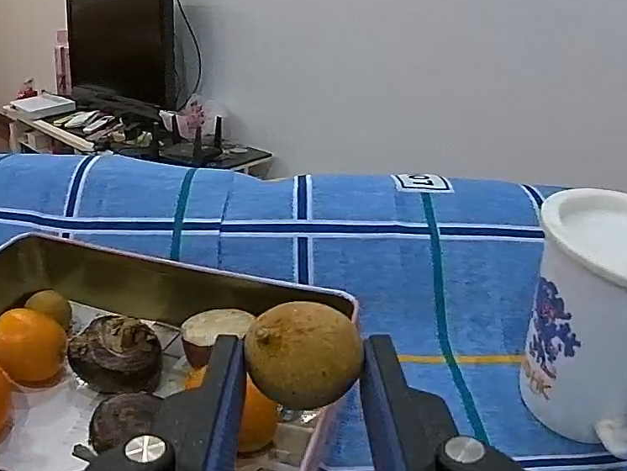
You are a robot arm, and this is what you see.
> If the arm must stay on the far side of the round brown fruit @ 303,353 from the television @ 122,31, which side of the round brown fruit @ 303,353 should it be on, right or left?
right
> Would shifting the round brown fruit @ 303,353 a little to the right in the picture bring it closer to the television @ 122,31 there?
no
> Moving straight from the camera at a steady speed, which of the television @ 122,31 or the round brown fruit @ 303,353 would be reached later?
the television
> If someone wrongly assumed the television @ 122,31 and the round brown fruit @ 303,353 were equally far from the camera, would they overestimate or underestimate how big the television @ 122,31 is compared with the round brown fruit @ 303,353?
underestimate
